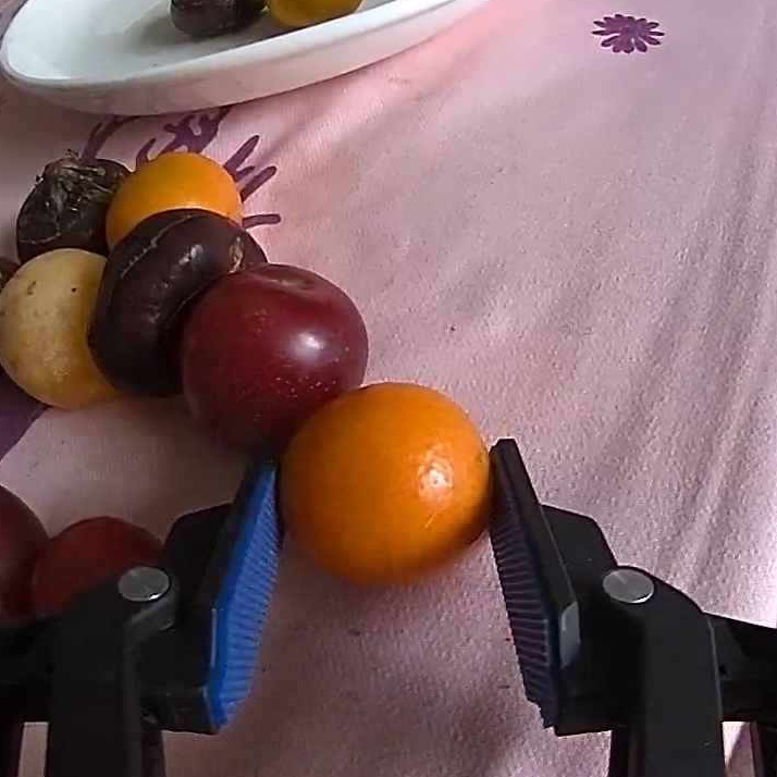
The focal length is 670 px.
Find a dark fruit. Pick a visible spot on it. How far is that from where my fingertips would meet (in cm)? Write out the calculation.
Where the fingertips would meet: pixel (393, 475), depth ≈ 12.9 cm
Dark fruit: pixel (272, 341), depth ≈ 12.2 cm
Forward = object depth − fingertip depth = 12.2 − 12.9 = -0.7 cm
Right of the fingertips ≈ -2.2 cm
Down from the fingertips ≈ -2.7 cm
Straight-line distance = √(forward² + right² + down²) = √((-0.7)² + (-2.2)² + (-2.7)²) = 3.6 cm
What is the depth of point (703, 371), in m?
0.13
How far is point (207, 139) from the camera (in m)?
0.22
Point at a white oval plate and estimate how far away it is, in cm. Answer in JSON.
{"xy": [90, 41], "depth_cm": 28.8}
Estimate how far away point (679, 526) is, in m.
0.11
